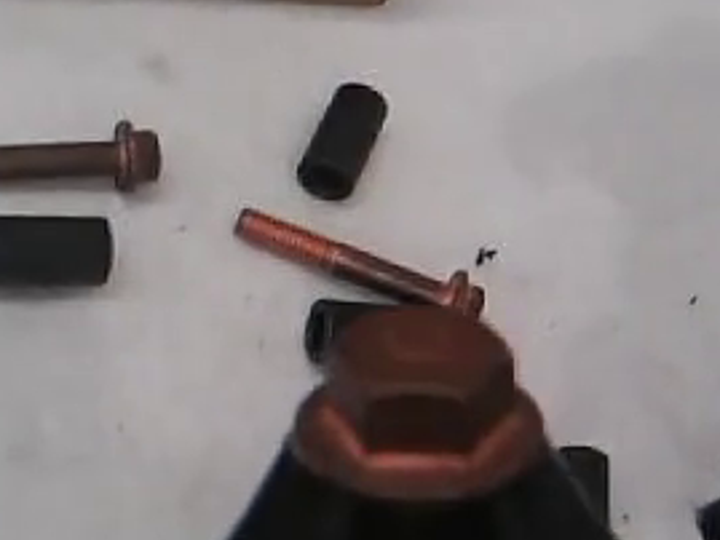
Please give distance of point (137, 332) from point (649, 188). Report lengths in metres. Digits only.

0.189

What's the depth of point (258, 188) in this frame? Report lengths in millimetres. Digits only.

379

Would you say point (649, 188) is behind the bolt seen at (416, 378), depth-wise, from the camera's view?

Yes

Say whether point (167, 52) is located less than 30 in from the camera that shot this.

Yes

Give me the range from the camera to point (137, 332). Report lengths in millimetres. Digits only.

344

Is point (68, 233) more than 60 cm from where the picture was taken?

No

